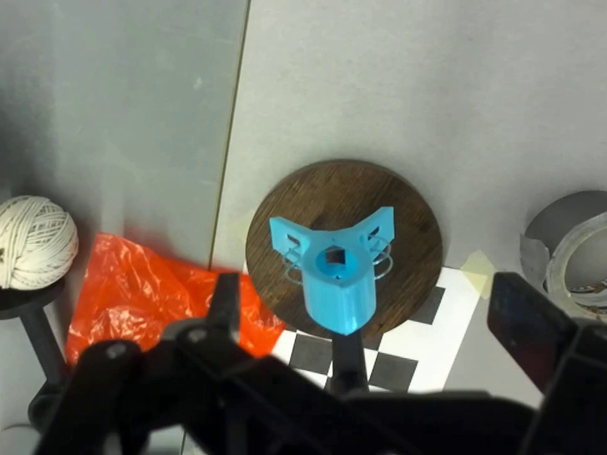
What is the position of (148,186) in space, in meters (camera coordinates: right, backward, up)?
(-0.135, -0.396, 0.036)

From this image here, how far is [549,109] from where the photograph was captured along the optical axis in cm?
37.0

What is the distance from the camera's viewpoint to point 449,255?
41.2cm

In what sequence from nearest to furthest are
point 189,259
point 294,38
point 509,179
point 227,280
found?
1. point 227,280
2. point 294,38
3. point 509,179
4. point 189,259

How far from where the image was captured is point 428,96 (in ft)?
1.208

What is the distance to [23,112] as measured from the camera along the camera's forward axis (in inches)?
14.88

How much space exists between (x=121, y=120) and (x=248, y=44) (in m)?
0.123

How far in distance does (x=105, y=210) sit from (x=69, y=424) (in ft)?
1.155

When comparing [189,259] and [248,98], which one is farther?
[189,259]

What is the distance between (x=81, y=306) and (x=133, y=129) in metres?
0.167

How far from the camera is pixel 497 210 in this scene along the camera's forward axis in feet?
1.302

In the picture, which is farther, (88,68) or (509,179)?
(509,179)

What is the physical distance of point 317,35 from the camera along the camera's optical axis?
35.5 centimetres

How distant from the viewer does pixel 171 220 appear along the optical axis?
407 millimetres

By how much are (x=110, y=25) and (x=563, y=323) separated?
36.4 cm

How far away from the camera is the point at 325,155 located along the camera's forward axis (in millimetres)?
385

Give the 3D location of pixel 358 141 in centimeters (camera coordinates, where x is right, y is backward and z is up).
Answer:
(4.4, -38.1, 7.0)
